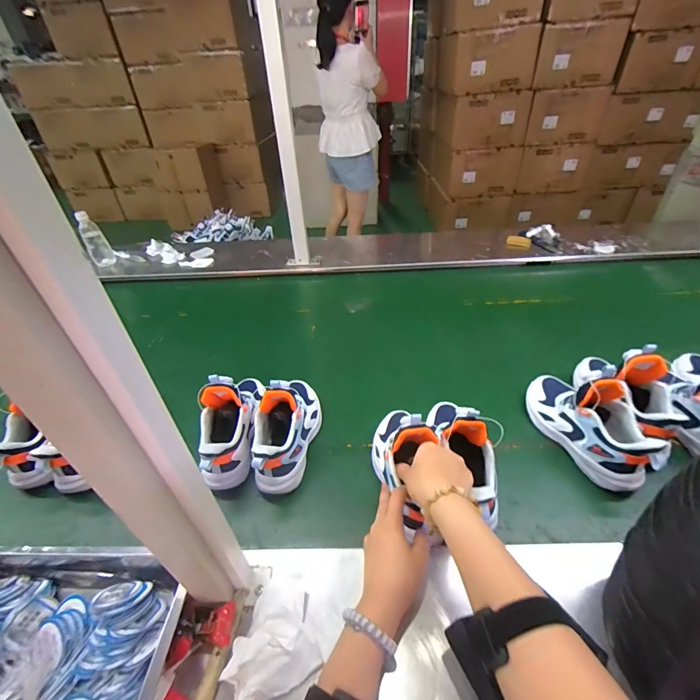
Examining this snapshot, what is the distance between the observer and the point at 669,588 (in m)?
0.307

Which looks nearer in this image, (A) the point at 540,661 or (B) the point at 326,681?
(A) the point at 540,661

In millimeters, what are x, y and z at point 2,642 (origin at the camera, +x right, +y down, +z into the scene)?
(-358, 302, 370)

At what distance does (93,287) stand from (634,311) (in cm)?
105.1

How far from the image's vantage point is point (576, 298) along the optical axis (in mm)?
923

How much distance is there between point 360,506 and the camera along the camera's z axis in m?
0.529

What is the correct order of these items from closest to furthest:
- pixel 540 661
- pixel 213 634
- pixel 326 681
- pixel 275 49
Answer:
pixel 540 661
pixel 326 681
pixel 213 634
pixel 275 49

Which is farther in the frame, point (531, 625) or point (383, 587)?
point (383, 587)

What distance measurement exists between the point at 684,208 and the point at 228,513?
191.9 centimetres

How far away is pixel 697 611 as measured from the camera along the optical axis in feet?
0.926

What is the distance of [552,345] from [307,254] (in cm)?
71.3

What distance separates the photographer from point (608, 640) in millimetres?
375

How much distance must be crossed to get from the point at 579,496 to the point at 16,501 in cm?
85.7

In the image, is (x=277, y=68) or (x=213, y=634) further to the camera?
(x=277, y=68)

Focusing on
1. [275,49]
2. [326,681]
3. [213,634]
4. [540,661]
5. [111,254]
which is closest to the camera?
[540,661]

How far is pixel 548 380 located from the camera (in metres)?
0.637

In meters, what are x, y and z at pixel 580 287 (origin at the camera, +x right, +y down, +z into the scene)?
(0.612, -0.167, 0.955)

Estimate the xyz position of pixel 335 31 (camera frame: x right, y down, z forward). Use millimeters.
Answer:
(-66, -1404, 1585)

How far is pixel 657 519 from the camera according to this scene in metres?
0.333

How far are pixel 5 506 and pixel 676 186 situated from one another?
222.6cm

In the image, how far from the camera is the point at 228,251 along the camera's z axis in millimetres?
1192

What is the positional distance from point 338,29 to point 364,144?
46.6cm

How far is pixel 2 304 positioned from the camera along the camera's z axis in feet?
0.589
